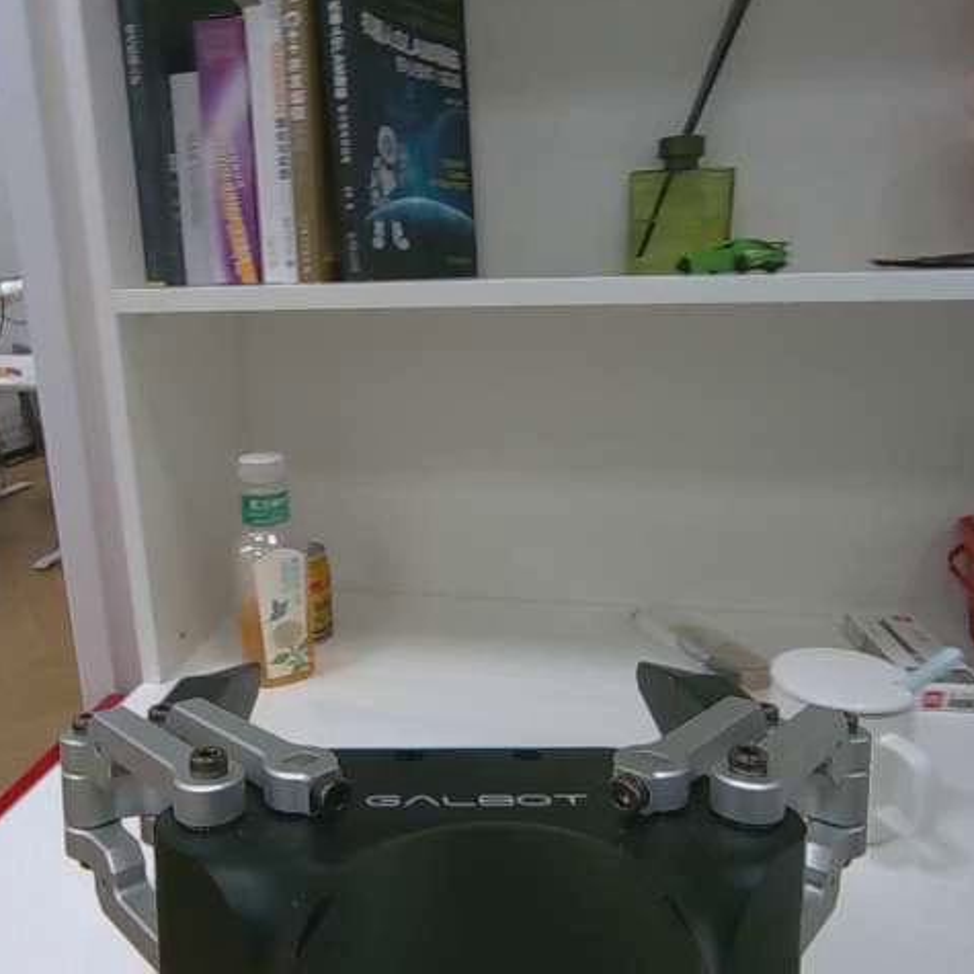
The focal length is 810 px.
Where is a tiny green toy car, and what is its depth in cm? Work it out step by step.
Pixel: (741, 255)
Opposite edges: (683, 257), (785, 254)
Size in the image = √((785 − 683)² + (257 − 254)²) = 102 px
Actual size ≈ 6.8 cm
Depth = focal length × actual size / size in the image = 810 × 6.8 / 102 = 54.0 cm
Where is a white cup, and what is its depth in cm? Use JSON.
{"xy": [860, 685], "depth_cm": 49.5}
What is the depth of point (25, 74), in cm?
83.7
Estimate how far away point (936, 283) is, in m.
0.495
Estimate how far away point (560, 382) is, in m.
0.813
